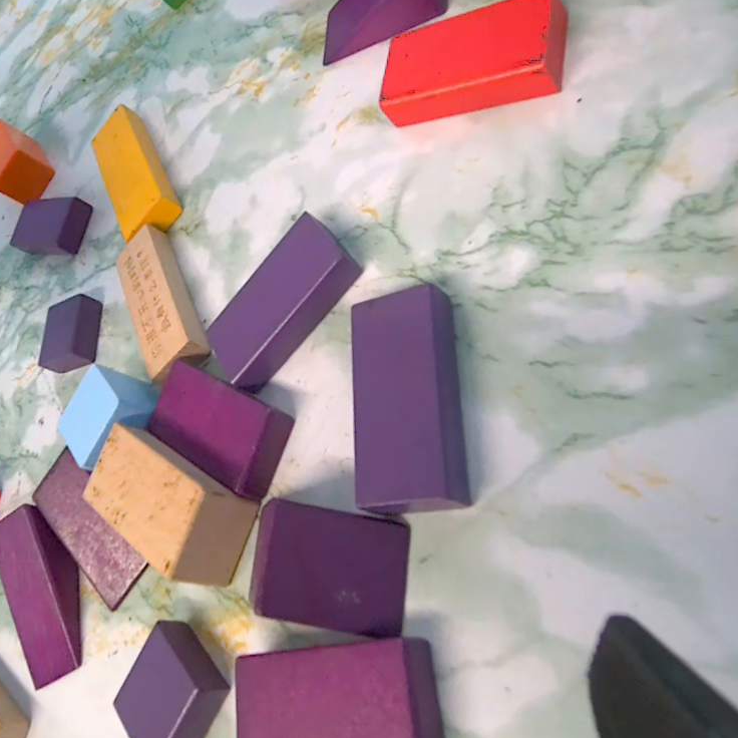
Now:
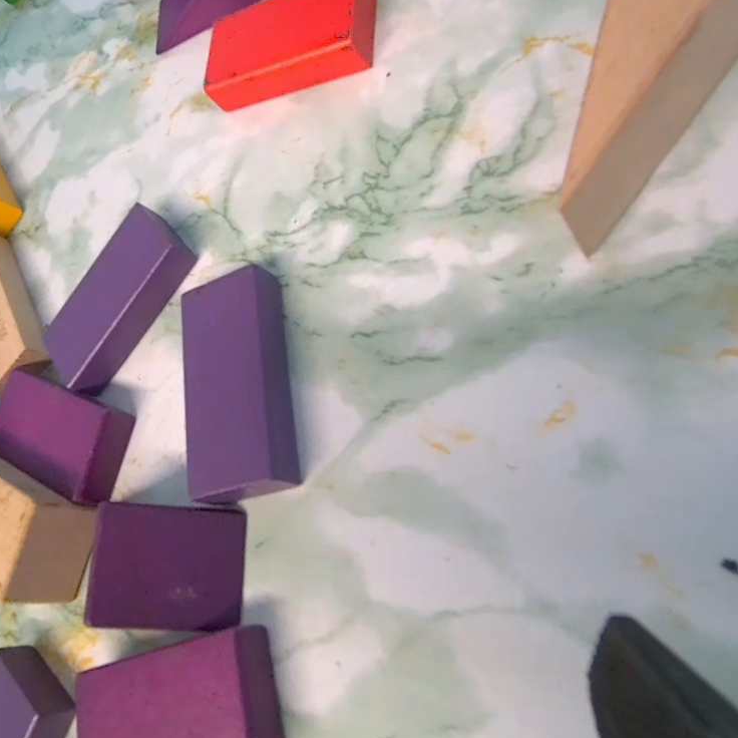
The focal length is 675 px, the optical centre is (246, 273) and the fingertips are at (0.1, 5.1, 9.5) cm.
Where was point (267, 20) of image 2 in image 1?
[449, 39]
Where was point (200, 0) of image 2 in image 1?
[375, 15]
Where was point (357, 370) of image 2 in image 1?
[536, 399]
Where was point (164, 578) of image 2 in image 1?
[328, 579]
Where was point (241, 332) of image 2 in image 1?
[413, 350]
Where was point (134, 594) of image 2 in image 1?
[298, 590]
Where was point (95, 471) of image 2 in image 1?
[256, 467]
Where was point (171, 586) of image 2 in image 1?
[335, 588]
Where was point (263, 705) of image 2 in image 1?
[427, 718]
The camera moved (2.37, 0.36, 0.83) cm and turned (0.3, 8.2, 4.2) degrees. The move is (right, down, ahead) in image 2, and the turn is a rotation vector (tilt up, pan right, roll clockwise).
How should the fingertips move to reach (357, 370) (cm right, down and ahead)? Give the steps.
Match in image 1: (536, 399)
Lens distortion: small
Corrected for the turn = (536, 399) rotated by (-0.3, -8.2, -4.2) degrees = (436, 379)
Parallax in x = 436 - 357 = 79 px
Pixels from centre = 436 - 246 = 190 px
Depth = (focal length · move right - pixels from centre · move ahead) / parallax = (675 · 2.37 - 190 · 0.83) / 79 = (1599.75 - 157.7) / 79 = 1442.05 / 79 = 18.3 cm
Right of the camera = (x - centre x) · depth / focal length = (357 - 246) · 18.3 / 675 = 3.0 cm
Down from the camera = (y - centre y) · depth / focal length = (370 - 273) · 18.3 / 675 = 2.6 cm
From the fingertips = (right, down, depth) - fingertips = (3.0, 2.6, 18.3) - (0.1, 5.1, 9.5) = (2.9, -2.5, 8.8) cm
If I closed now, would that point be between the fingertips? no
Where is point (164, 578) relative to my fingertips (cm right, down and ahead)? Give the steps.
Match in image 1: (328, 579)
Lens distortion: small
Corrected for the turn = (328, 579) rotated by (-0.3, -8.2, -4.2) degrees = (253, 577)
Parallax in x = 253 - 164 = 89 px
Pixels from centre = 253 - 246 = 7 px
Depth = (focal length · move right - pixels from centre · move ahead) / parallax = (675 · 2.37 - 7 · 0.83) / 89 = (1599.75 - 5.81) / 89 = 1593.94 / 89 = 17.9 cm
Right of the camera ≈ -2.2 cm
Down from the camera ≈ 7.6 cm
From the fingertips = (right, down, depth) - fingertips = (-2.2, 7.6, 17.9) - (0.1, 5.1, 9.5) = (-2.3, 2.5, 8.4) cm
If I closed now, would that point be between the fingertips? no
